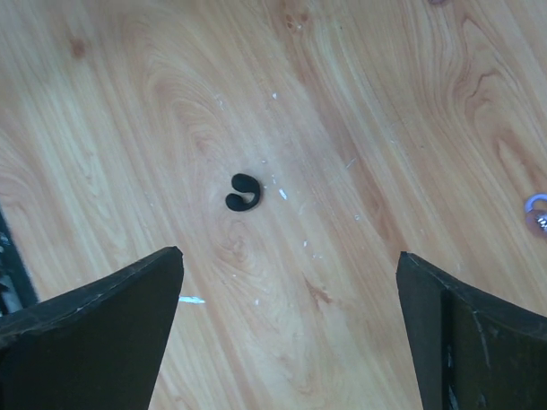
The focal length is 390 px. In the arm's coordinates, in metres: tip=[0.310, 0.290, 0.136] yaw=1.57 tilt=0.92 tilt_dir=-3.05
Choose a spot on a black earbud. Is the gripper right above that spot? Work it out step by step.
Black earbud: at (245, 184)
Where the gripper would land: (319, 245)
Offset right in the picture ≈ -0.050 m
Offset up in the picture ≈ 0.043 m
Picture right, in the arm's axes = (cos(yaw), sin(yaw)) = (cos(1.57), sin(1.57)) = (0.001, 1.000)
Picture up, in the arm's axes = (-sin(yaw), cos(yaw)) = (-1.000, 0.001)
Move = offset right × picture right + offset up × picture up = -0.050 × (0.001, 1.000) + 0.043 × (-1.000, 0.001) = (-0.043, -0.050) m
Target = tip + move = (0.310, 0.290) + (-0.043, -0.050) = (0.267, 0.240) m
Length of the move = √((-0.043)² + (-0.050)²) = 0.066 m
Lined up (within 0.02 m)? 0.066 ≥ 0.02, so no
